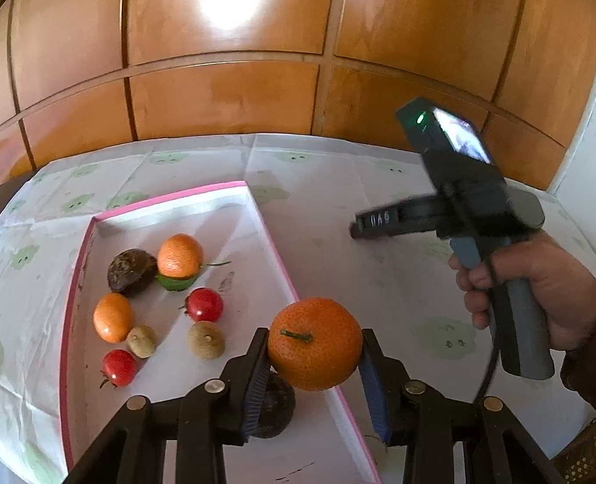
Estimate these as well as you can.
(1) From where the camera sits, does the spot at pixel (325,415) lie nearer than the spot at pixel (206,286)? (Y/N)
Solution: Y
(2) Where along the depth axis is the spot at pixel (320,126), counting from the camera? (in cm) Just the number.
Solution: 49.9
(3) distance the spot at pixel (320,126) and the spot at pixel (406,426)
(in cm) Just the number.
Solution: 52.4
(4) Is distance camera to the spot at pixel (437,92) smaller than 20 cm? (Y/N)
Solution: N
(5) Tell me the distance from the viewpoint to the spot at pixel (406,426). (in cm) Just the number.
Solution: 5.6
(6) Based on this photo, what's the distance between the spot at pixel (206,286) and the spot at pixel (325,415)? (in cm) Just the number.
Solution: 14.2
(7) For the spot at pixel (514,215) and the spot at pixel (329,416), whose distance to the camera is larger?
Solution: spot at pixel (329,416)
